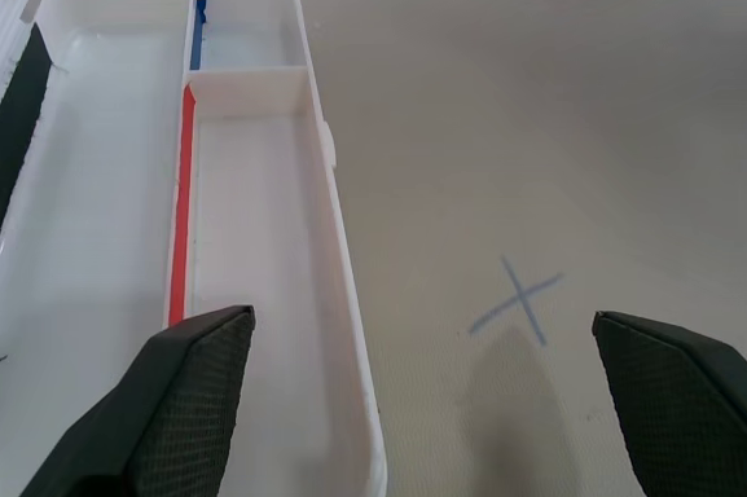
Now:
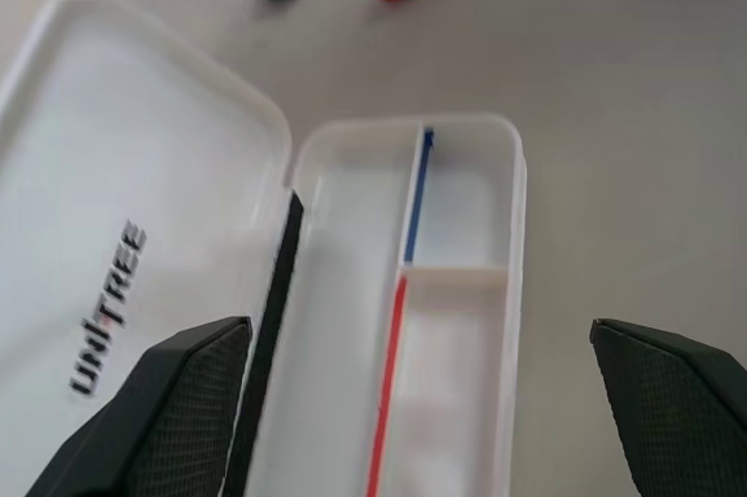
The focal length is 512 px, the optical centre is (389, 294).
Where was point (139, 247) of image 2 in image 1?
out of view
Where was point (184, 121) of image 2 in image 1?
out of view
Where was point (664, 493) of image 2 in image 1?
on the gripper
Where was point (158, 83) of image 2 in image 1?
out of view
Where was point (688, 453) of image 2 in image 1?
on the gripper
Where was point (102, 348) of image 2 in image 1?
out of view
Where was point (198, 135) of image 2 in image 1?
out of view
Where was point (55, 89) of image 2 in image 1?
out of view
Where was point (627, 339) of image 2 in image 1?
on the gripper
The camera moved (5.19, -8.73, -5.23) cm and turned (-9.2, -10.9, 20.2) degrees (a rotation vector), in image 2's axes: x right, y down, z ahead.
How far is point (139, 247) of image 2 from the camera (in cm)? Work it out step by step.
Match in image 1: out of view, so can't triangulate
Depth by eye ≈ 15.8 cm
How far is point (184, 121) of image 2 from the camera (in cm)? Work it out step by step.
Match in image 1: out of view, so can't triangulate
Depth by eye ≈ 17.8 cm
